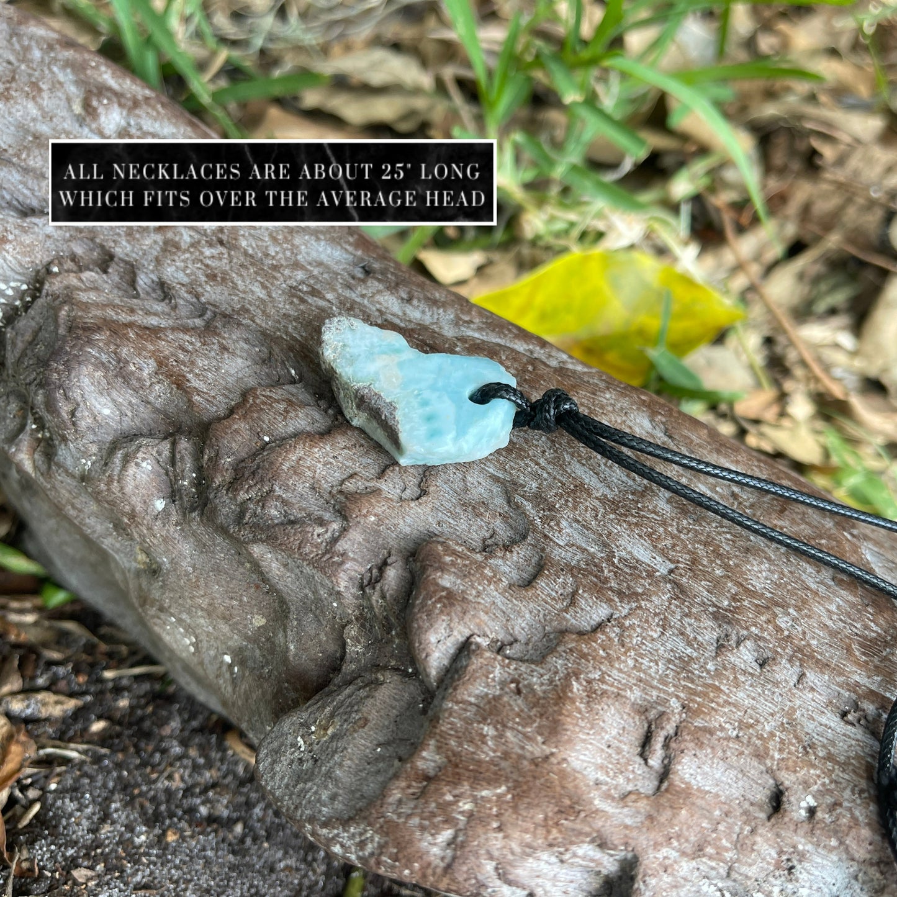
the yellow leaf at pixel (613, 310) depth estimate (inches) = 11.7
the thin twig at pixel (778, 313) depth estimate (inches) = 13.0
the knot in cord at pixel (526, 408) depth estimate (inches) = 9.0
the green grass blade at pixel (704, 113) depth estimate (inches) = 11.3
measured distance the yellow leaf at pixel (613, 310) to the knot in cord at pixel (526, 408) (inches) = 3.1
